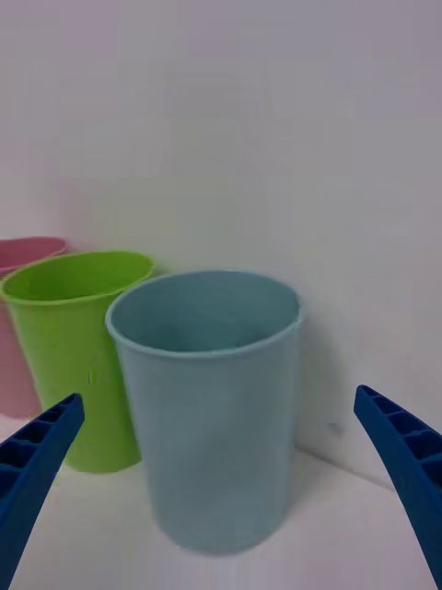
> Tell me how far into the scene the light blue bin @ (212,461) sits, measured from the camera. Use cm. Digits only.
29
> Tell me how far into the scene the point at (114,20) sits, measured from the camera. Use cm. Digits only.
37
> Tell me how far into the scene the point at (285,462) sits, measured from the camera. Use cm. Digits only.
34
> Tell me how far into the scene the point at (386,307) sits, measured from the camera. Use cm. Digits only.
33
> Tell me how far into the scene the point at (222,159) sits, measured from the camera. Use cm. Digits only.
36
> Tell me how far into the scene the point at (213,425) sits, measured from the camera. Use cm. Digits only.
27
